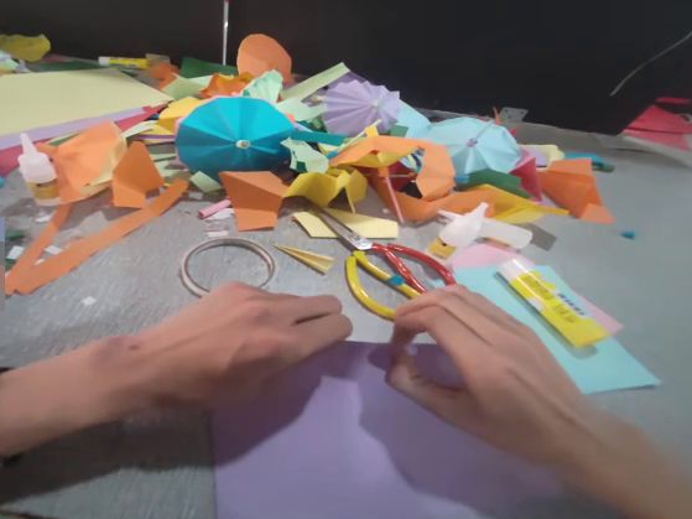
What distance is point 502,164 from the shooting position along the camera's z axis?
569 millimetres

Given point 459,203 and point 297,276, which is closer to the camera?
point 297,276

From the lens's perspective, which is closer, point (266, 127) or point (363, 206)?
point (266, 127)

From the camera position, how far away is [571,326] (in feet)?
1.314

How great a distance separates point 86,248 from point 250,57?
506mm

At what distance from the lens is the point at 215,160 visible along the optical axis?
41.2cm

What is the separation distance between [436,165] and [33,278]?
0.428 m

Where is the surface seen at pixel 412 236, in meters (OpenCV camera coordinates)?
(0.072, -0.035, 0.469)

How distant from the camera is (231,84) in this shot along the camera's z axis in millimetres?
501

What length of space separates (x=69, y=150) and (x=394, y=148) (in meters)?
0.332

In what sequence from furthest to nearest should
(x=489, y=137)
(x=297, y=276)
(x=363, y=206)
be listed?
(x=489, y=137) > (x=363, y=206) > (x=297, y=276)

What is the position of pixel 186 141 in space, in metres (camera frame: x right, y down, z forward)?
(-0.173, -0.168, 0.394)

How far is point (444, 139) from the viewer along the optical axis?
54.9 cm

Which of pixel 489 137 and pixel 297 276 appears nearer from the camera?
pixel 297 276

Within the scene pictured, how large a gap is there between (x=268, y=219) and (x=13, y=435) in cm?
29.6

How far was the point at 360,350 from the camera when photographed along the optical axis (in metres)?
0.323

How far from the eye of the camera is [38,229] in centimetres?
34.5

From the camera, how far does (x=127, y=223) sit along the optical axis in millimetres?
379

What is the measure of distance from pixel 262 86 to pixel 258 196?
0.207m

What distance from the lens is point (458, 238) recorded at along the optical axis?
1.342ft

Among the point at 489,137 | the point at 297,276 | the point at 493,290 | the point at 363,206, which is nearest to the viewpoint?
the point at 297,276

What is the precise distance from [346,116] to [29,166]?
0.383 m

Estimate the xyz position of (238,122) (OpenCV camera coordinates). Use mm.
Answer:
(-116, -199, 402)
